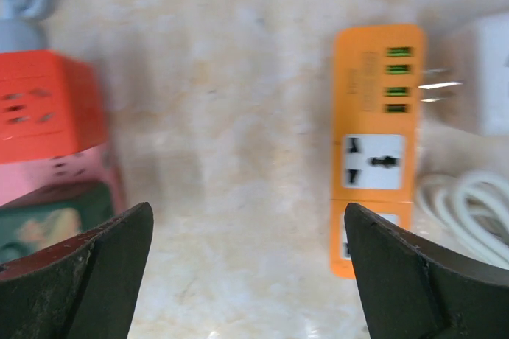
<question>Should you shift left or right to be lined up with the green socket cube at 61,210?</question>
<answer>left</answer>
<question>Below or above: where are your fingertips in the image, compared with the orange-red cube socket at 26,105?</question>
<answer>below</answer>
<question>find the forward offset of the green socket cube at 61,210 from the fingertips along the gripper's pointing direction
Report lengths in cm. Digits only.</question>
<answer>1.9</answer>
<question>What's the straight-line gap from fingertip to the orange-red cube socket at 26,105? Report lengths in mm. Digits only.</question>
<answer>136</answer>
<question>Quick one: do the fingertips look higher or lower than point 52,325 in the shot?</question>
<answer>higher</answer>
